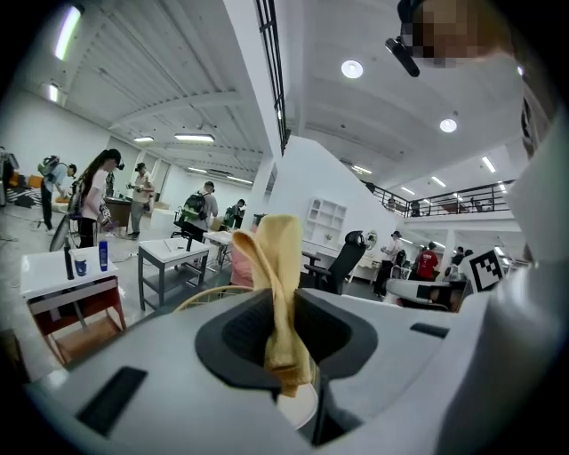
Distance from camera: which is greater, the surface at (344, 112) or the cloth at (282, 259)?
the surface at (344, 112)
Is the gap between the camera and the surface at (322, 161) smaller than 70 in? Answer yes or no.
no
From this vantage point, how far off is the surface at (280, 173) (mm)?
~3686 mm
